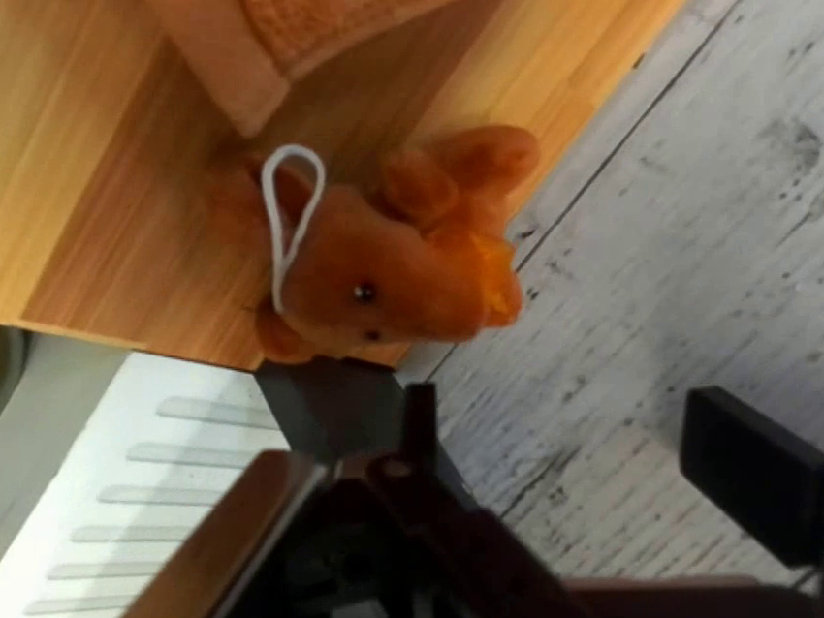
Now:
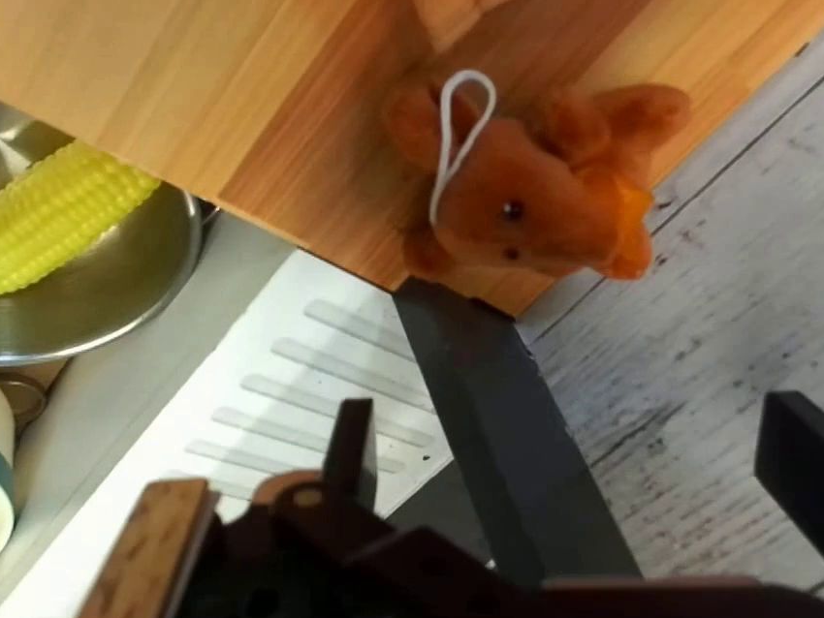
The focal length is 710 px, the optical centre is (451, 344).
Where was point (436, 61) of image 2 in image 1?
[249, 139]
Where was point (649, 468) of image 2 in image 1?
[553, 520]
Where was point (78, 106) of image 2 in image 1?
out of view
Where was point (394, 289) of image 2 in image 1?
[253, 368]
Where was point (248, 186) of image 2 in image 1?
[56, 300]
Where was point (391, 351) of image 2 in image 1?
[265, 427]
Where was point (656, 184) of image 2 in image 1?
[516, 214]
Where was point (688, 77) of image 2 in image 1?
[530, 105]
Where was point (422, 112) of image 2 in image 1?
[242, 201]
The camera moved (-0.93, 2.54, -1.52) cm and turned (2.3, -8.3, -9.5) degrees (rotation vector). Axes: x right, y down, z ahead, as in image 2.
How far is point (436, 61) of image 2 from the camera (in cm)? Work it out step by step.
In image 1: (249, 139)
Lens distortion: small
With the camera's turn undone = (249, 139) rotated by (-2.3, 8.3, 9.5) degrees = (390, 153)
Parallax in y = 153 − 61 = 92 px
Pixels from centre = 153 − 344 = -191 px
Depth = (focal length × move down − pixels from centre × move ahead) / parallax = (710 × 2.54 − (-191) × (-1.52)) / 92 = (1803.4 − 290.32) / 92 = 1513.08 / 92 = 16.4 cm
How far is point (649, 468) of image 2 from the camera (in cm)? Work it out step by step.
In image 1: (553, 520)
Lens distortion: small
With the camera's turn undone = (553, 520) rotated by (-2.3, 8.3, 9.5) degrees = (628, 580)
Parallax in y = 580 − 468 = 112 px
Pixels from centre = 580 − 344 = 236 px
Depth = (focal length × move down − pixels from centre × move ahead) / parallax = (710 × 2.54 − 236 × (-1.52)) / 112 = (1803.4 − (-358.72)) / 112 = 2162.12 / 112 = 19.3 cm
